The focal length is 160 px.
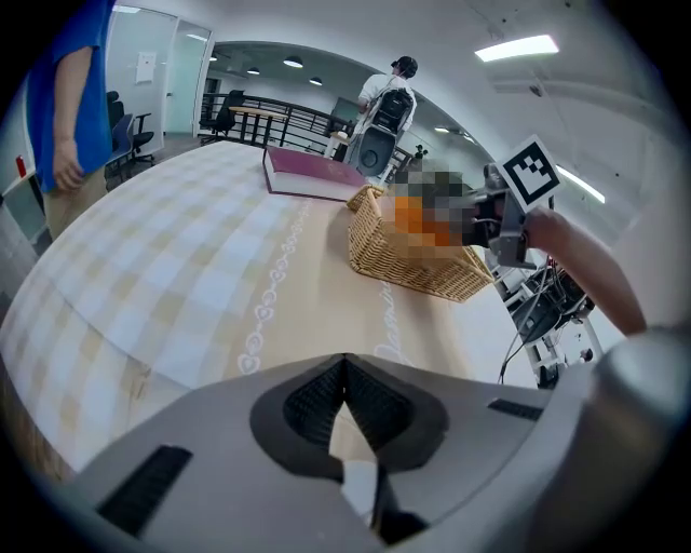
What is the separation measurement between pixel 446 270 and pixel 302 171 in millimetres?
340

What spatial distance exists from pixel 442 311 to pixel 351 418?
0.802ft

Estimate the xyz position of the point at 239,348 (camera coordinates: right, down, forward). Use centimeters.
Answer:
(-9.4, 6.4, 12.2)

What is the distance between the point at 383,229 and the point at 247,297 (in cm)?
17.4

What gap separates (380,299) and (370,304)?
0.068 feet

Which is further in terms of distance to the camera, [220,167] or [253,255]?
[220,167]

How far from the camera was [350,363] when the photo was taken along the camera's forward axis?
9.7 centimetres

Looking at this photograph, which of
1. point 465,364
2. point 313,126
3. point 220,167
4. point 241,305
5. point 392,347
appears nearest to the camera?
point 241,305

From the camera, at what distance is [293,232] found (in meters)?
0.25

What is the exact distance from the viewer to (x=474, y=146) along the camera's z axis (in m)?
3.62

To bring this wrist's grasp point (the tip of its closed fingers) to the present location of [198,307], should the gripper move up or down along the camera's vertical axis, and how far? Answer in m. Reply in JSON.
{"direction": "up", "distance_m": 0.024}

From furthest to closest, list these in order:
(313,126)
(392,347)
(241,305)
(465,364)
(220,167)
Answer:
1. (313,126)
2. (220,167)
3. (465,364)
4. (392,347)
5. (241,305)

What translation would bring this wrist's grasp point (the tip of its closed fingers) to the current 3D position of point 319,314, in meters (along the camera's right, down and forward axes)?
(-0.038, -0.010, 0.068)

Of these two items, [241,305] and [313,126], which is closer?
[241,305]

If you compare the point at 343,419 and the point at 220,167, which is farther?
the point at 220,167

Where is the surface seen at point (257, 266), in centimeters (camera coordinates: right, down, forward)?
(-10.6, -1.2, 18.2)

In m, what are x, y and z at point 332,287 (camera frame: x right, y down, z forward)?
(-0.018, 0.015, 0.210)

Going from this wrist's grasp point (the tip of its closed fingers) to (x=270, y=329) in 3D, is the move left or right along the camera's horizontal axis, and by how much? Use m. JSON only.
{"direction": "left", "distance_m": 0.081}

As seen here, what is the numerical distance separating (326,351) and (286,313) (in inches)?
2.23

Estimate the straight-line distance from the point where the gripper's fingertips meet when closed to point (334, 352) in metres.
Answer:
0.06

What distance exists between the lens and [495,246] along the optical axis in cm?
18.4

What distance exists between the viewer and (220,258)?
16.6 centimetres

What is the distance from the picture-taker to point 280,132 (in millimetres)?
2624

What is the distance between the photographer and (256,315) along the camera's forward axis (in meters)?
0.15

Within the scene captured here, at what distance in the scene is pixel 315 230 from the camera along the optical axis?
274mm

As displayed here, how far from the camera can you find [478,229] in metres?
0.20

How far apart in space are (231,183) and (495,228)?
18.43 inches
